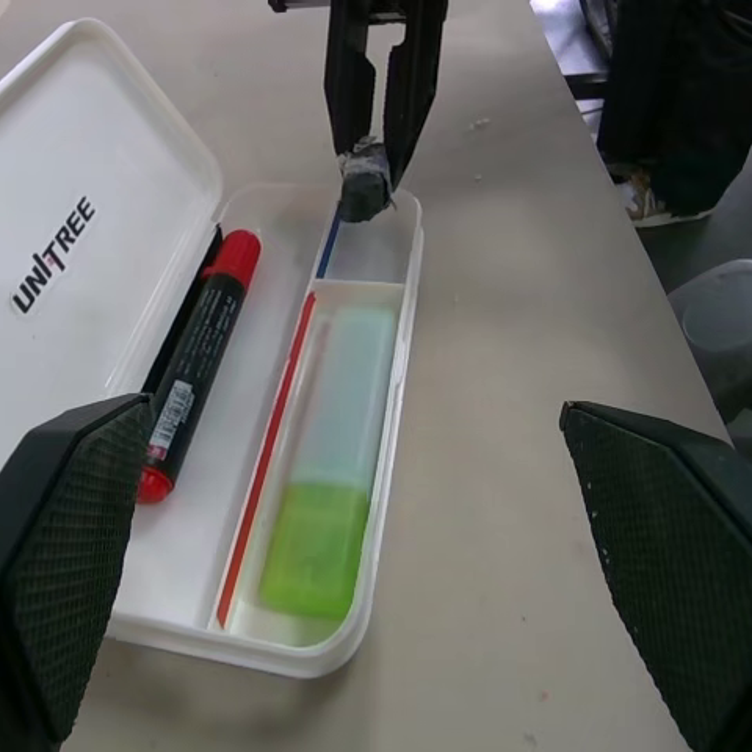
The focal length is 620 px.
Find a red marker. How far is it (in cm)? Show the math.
Pixel: (193, 368)
Opposite edges: (173, 359), (215, 375)
Size in the image = √((215 - 173)² + (375 - 359)²) = 45 px
Real size ≈ 1.6 cm
Depth = focal length · real size / size in the image = 620 · 1.6 / 45 = 22.0 cm
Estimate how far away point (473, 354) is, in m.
0.230
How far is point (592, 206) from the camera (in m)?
0.277
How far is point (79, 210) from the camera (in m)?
0.212
